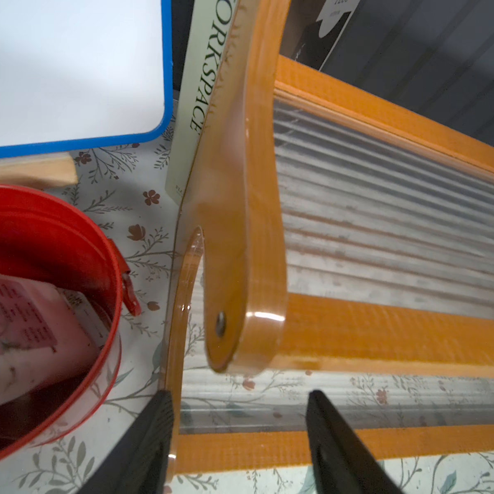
fingers -> the red bucket at (x=9, y=230): lateral, vertical, depth? Give it in inches. Roughly is fine. Answer in JSON. Positive means right and up and forward. -> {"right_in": -4, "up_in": 1, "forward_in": 2}
